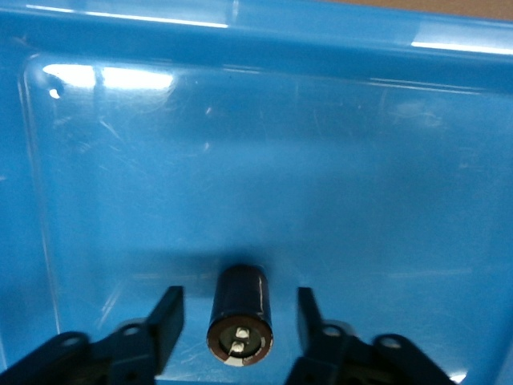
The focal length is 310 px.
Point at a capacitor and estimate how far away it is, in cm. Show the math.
Pixel: (239, 336)
Edges: (234, 365), (253, 266)
Size in pixels = √((253 − 234)² + (365 − 266)²) = 101 px
Real size ≈ 4.8 cm
Distance from the camera = focal length × real size ÷ size in pixels = 310 × 4.8 ÷ 101 = 14.7 cm
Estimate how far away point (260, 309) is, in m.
0.143
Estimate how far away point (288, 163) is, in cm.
15.5
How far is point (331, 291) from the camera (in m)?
0.180
